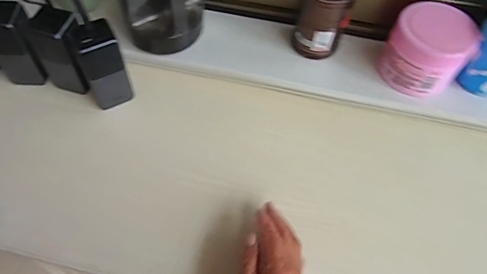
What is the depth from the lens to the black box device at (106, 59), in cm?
54.4
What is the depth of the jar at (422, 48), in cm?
55.0
